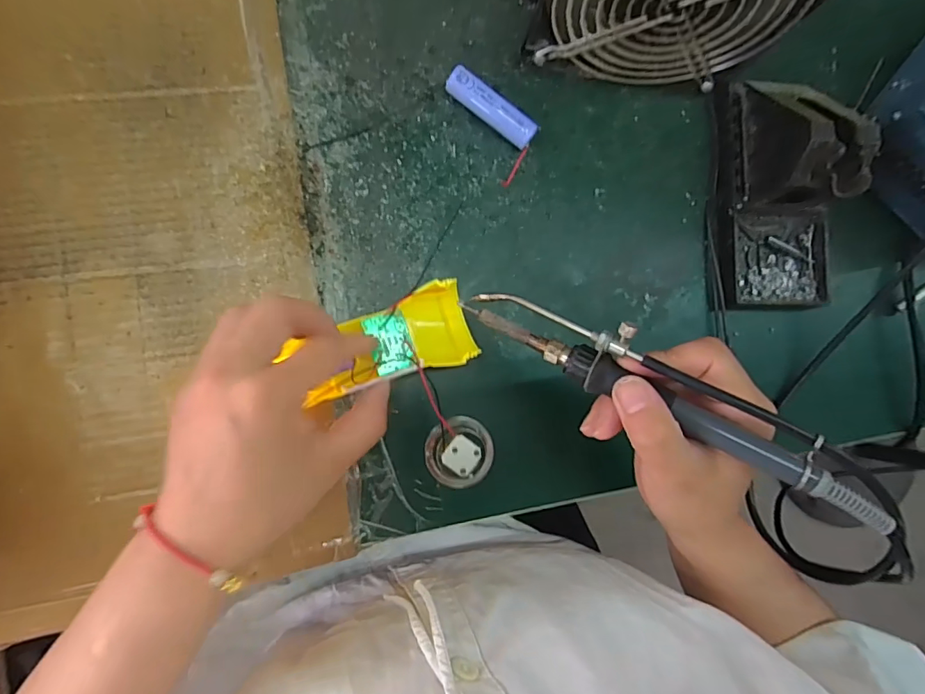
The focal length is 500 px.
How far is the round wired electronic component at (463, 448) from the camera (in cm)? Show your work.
Edges: (459, 415), (459, 489)
Actual span across the view ≈ 4.6 cm
Span in the image = 489 - 415 = 74 px
Distance = focal length * actual span / span in the image = 500 * 4.6 / 74 = 31.1 cm
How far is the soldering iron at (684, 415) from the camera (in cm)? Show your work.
Edges: (470, 298), (896, 504)
Actual span across the view ≈ 22.1 cm
Span in the image = sqrt((896 - 470)^2 + (504 - 298)^2) = 473 px
Distance = focal length * actual span / span in the image = 500 * 22.1 / 473 = 23.4 cm
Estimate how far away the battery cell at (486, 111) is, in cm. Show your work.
Edges: (449, 75), (531, 139)
Actual span across the view ≈ 6.8 cm
Span in the image = sqrt((531 - 449)^2 + (139 - 75)^2) = 104 px
Distance = focal length * actual span / span in the image = 500 * 6.8 / 104 = 32.7 cm
